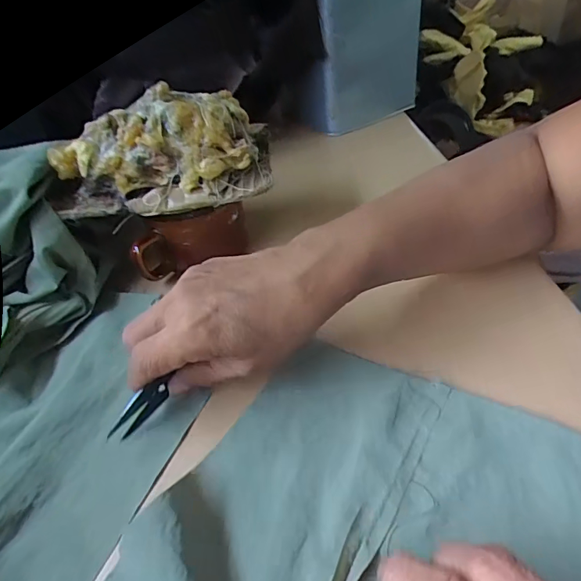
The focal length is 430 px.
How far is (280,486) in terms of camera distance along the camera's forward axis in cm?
20.5

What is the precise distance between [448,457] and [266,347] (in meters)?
0.104

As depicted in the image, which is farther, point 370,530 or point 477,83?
point 477,83

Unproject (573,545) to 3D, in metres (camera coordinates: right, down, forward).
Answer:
(0.117, 0.105, 0.177)

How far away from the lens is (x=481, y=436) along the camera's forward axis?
21.4 centimetres

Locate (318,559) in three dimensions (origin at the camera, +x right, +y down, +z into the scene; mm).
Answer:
(12, 113, 180)

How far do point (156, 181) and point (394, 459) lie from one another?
0.233m

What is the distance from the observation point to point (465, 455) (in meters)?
0.209

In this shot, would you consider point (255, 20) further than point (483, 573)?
Yes

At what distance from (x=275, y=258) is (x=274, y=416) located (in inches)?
3.46

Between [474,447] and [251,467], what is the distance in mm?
111

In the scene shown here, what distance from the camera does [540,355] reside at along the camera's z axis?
0.288m

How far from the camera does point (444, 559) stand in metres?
0.148

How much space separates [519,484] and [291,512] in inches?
4.13

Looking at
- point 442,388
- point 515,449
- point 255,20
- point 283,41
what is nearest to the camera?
point 515,449

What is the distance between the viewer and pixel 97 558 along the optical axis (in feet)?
0.629

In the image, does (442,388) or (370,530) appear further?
(442,388)

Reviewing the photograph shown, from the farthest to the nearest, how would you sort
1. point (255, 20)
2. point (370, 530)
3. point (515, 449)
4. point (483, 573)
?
1. point (255, 20)
2. point (515, 449)
3. point (370, 530)
4. point (483, 573)

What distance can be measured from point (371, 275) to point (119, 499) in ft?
0.563

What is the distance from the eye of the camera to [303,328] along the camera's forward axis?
21.2 centimetres

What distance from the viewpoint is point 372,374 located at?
9.86 inches

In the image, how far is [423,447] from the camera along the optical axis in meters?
0.213

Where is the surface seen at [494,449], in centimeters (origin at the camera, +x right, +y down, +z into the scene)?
(10.0, 7.8, 20.9)
